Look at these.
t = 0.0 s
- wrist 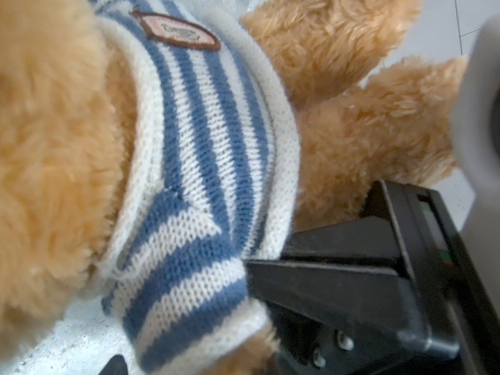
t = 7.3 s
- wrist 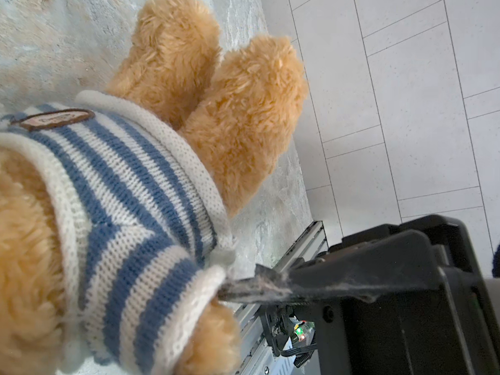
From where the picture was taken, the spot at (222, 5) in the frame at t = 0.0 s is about 29.1 centimeters away.
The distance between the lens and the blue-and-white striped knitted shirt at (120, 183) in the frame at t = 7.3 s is 10.1 centimeters.
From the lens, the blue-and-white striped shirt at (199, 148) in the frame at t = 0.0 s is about 8.9 centimeters away.
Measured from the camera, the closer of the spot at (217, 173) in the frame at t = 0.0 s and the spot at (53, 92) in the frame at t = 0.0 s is the spot at (53, 92) in the frame at t = 0.0 s.
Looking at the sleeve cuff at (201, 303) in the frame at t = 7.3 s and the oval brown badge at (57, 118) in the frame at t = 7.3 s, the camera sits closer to the sleeve cuff.
